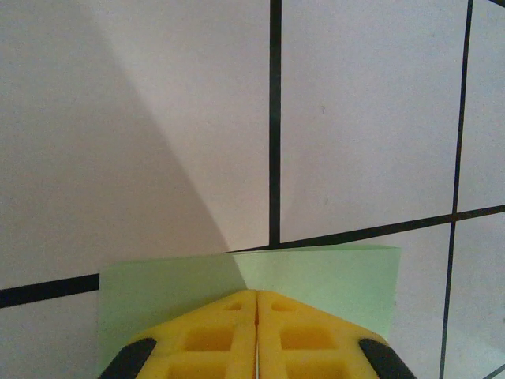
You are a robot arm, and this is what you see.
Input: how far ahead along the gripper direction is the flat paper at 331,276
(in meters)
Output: 0.015 meters ahead.
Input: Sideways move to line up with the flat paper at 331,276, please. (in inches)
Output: 1.0 inches to the right, roughly.
